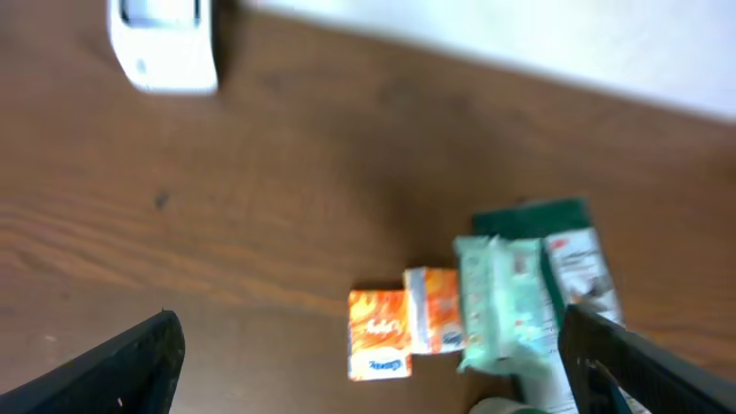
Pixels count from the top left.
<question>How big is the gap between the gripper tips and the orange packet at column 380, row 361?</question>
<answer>~24.7 centimeters.</answer>
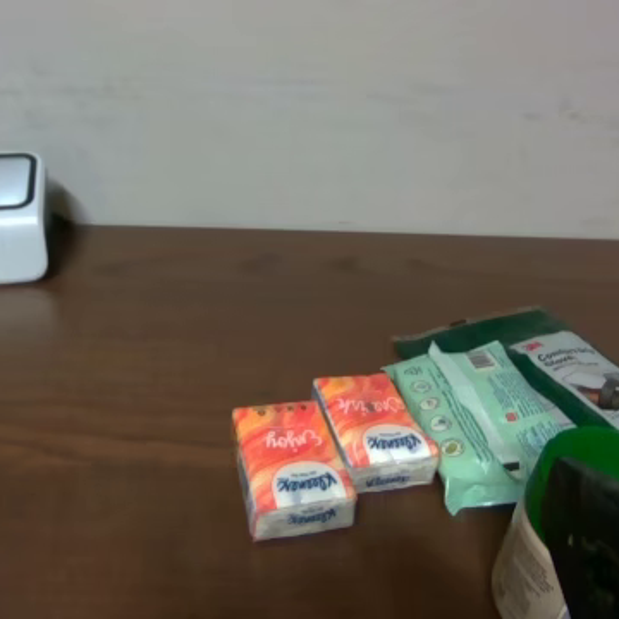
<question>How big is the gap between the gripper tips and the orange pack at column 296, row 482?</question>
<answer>~19.4 centimeters.</answer>
